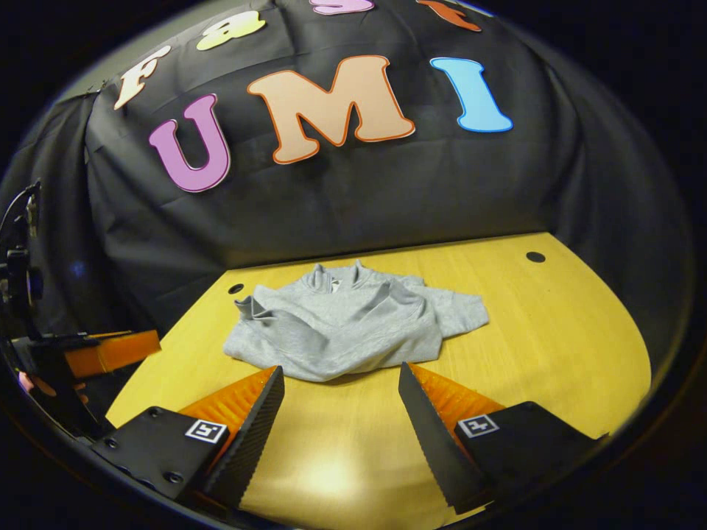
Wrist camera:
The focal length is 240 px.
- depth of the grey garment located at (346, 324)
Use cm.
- 40.0 cm
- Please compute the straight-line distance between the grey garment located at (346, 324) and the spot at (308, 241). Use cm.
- 34.6 cm
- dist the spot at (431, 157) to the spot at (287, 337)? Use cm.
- 57.1 cm
